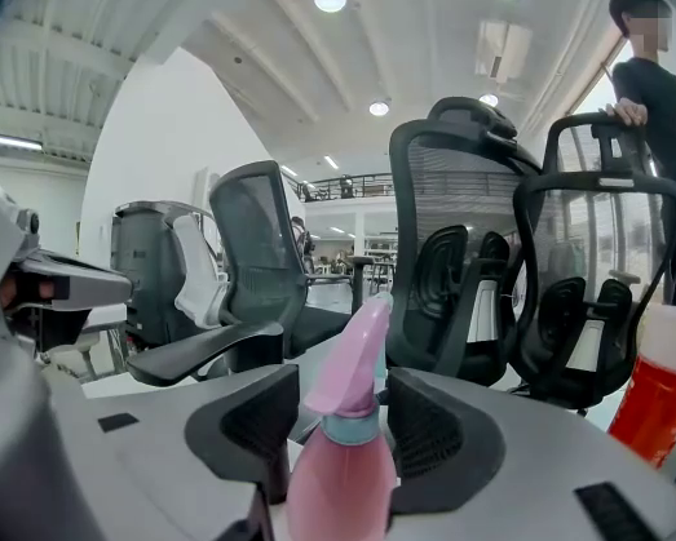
- the spot at pixel (211, 138) distance from viewpoint (cm): 233
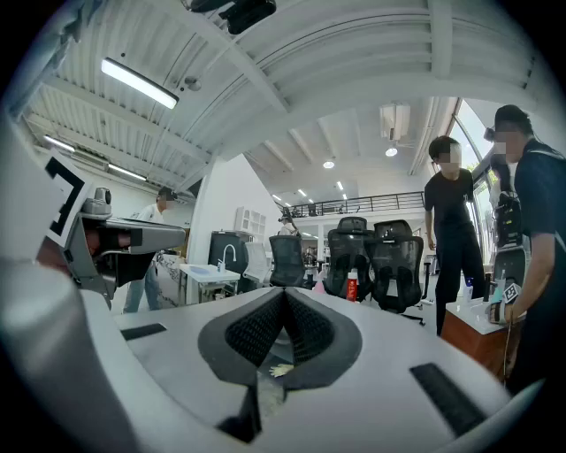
- the red can near (354, 286) distance from viewpoint (cm): 73
